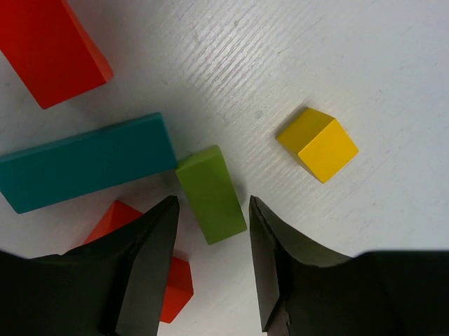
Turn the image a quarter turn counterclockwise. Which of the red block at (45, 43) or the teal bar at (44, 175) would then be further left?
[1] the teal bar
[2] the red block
2
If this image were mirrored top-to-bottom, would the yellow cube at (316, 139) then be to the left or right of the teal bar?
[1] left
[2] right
2
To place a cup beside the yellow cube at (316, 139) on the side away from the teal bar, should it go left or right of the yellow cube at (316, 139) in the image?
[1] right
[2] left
1
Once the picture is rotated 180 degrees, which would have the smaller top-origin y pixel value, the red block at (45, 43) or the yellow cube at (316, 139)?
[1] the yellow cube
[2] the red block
1
